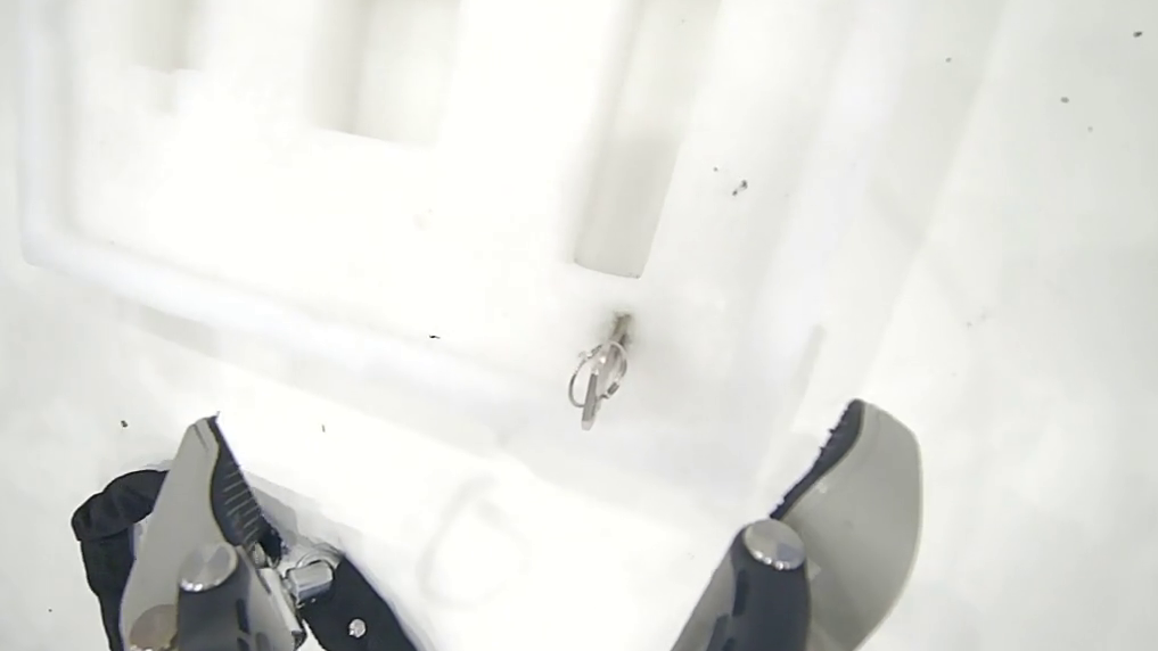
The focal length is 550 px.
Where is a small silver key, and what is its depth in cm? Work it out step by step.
Location: (600, 368)
Opposite edges: (580, 411), (627, 313)
Size in the image = sqrt((627 - 580)^2 + (411 - 313)^2) = 109 px
Physical size ≈ 3.2 cm
Depth = focal length * physical size / size in the image = 550 * 3.2 / 109 = 16.1 cm
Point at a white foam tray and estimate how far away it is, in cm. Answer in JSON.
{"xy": [278, 269], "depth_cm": 19.3}
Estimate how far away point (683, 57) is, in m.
0.143
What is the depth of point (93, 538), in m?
0.284
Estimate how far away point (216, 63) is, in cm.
18.9
